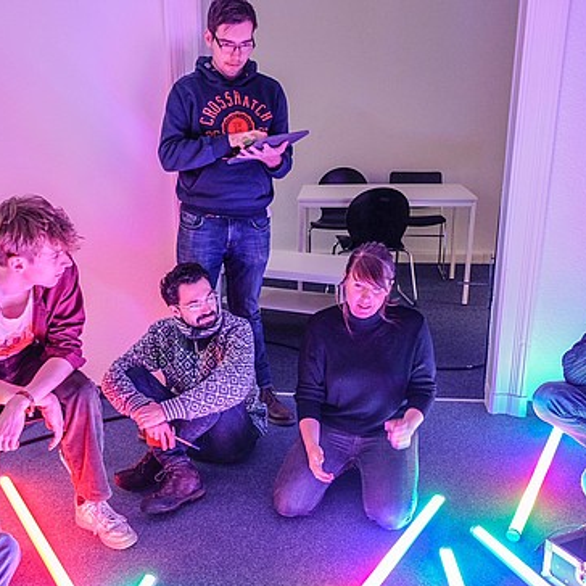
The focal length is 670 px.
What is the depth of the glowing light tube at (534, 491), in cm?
210.2
